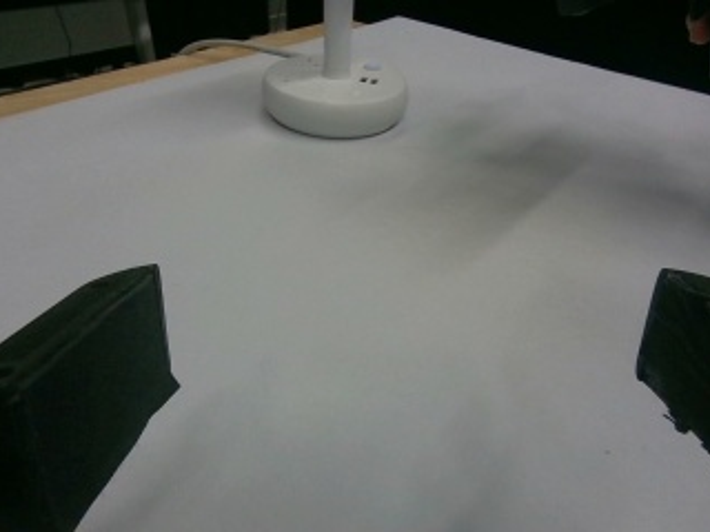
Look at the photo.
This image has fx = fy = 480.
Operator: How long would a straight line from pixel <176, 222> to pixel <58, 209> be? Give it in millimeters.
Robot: 71 mm
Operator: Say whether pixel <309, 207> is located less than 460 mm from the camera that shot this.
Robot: yes
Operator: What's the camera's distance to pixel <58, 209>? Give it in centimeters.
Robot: 27.9 cm
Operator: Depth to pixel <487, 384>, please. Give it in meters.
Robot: 0.202 m
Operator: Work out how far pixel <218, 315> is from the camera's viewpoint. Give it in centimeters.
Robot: 22.2 cm
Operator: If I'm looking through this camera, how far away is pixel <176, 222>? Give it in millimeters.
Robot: 275 mm
